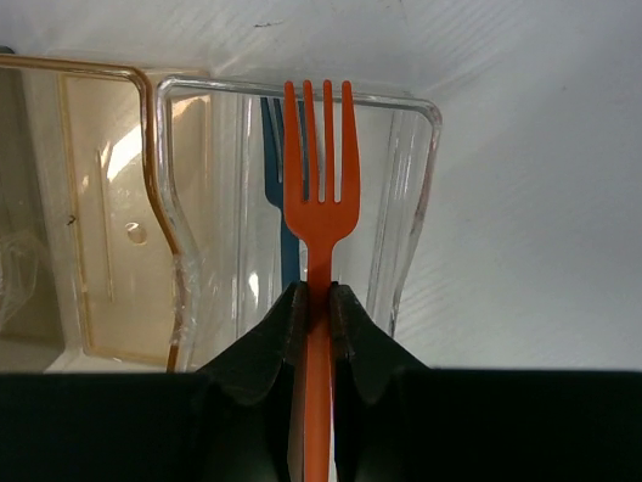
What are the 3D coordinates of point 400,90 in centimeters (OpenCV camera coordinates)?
(3.1, -5.8, 18.4)

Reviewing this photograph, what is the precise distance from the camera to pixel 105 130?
20.4cm

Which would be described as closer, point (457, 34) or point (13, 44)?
point (457, 34)

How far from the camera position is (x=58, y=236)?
0.734 feet

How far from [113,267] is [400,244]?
136 mm

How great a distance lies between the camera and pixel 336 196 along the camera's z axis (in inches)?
6.00

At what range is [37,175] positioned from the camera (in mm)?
212

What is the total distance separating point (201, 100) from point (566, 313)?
0.181 meters

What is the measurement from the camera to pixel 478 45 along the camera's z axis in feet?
0.573

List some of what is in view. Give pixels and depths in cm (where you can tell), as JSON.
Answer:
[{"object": "orange fork", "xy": [320, 222], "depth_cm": 14.1}, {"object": "tan bin", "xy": [79, 90], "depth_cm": 19.9}, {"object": "clear bin", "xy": [418, 200]}]

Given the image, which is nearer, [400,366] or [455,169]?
[400,366]

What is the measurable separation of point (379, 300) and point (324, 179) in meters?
0.086

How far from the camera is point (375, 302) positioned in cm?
22.0

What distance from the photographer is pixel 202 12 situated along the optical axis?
0.181 m

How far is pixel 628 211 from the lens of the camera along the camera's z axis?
19.1cm

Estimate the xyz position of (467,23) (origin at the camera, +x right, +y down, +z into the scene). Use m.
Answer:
(0.054, -0.079, 0.172)

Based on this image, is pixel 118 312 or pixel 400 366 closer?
pixel 400 366

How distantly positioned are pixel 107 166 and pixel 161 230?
0.037m
